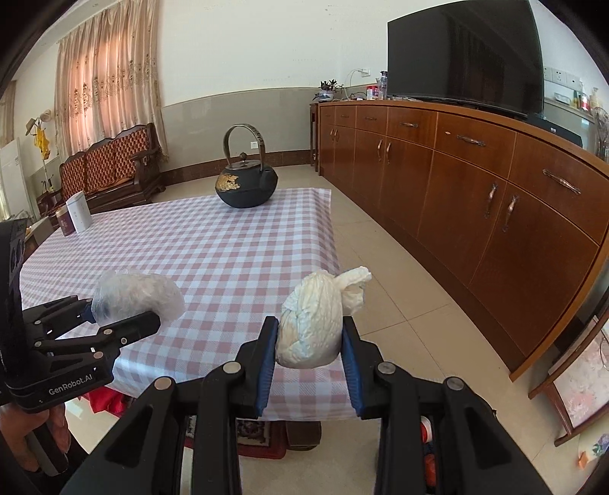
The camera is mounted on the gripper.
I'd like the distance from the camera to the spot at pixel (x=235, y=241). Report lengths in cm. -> 39.1 centimeters
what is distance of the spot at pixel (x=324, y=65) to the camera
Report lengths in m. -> 1.960 meters
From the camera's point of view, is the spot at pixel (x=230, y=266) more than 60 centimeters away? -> nope
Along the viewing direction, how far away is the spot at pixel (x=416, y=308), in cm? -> 83.8 centimeters
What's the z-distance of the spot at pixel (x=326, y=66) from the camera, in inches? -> 77.5 inches
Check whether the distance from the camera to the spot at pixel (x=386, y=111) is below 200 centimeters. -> yep
